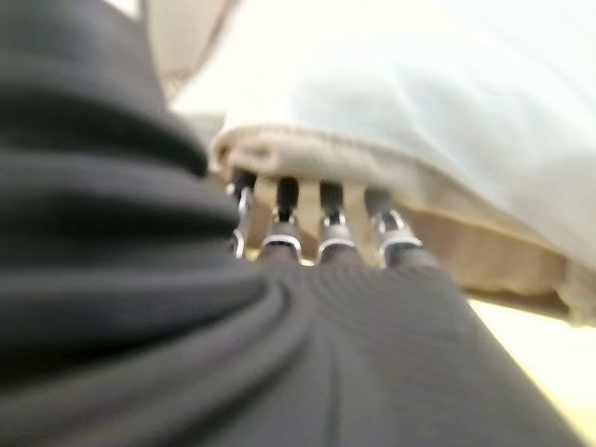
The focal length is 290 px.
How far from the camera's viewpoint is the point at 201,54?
0.486 meters

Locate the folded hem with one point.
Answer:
[307,154]
